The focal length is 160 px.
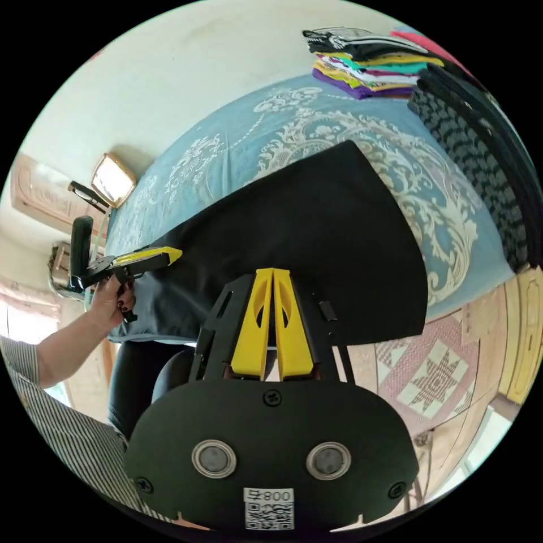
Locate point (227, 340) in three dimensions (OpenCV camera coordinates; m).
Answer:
(-0.021, 0.030, 0.067)

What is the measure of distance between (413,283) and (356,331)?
0.243 feet

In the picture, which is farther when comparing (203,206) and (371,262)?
(203,206)

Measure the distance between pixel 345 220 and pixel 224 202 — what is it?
18.3 centimetres

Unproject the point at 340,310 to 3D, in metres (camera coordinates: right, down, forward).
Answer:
(0.064, 0.033, 0.143)

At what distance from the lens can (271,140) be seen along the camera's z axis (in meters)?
0.247

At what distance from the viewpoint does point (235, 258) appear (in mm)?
200

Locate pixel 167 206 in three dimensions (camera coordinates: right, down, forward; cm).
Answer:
(-29.5, -19.0, 35.4)

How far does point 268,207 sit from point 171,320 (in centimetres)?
23.2

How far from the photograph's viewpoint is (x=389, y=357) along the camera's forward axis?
0.471 metres

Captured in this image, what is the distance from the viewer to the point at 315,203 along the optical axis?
175 mm

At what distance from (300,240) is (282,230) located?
2.6 cm

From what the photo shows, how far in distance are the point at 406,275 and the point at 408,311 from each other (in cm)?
3.5

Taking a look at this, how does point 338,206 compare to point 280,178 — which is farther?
point 280,178

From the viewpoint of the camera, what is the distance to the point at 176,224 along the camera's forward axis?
11.94 inches

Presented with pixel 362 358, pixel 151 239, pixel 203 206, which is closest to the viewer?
pixel 203 206

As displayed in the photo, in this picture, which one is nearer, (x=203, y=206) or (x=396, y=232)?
(x=396, y=232)

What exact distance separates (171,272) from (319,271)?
9.34 inches

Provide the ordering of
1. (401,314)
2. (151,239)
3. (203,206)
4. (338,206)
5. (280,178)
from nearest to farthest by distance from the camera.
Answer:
(401,314), (338,206), (280,178), (203,206), (151,239)

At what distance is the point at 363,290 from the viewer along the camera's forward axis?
0.453ft

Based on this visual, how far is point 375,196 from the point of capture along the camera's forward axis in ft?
0.487

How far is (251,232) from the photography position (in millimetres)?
199

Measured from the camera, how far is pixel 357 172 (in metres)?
0.163
